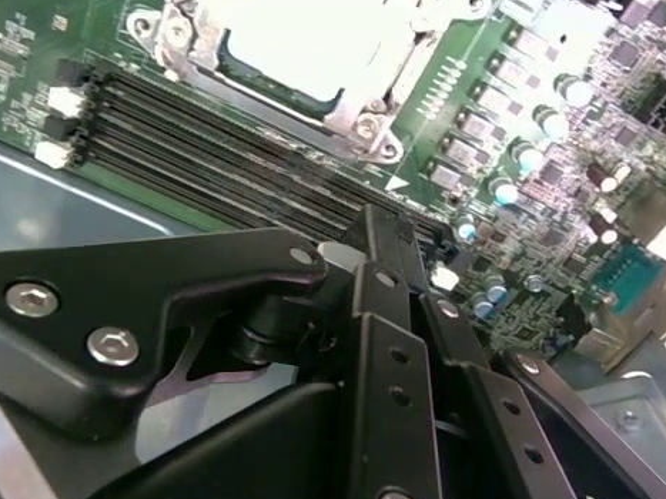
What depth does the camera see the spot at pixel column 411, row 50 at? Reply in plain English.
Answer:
Looks like 7 in.
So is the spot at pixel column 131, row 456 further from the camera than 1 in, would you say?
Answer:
yes
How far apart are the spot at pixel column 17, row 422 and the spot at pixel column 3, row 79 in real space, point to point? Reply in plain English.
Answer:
approx 7 in
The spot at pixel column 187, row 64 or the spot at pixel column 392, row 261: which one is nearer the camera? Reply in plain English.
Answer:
The spot at pixel column 392, row 261, by the look of it.
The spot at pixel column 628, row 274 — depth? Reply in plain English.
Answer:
Approximately 9 in.
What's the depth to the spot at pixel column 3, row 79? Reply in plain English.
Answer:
Estimated at 8 in.
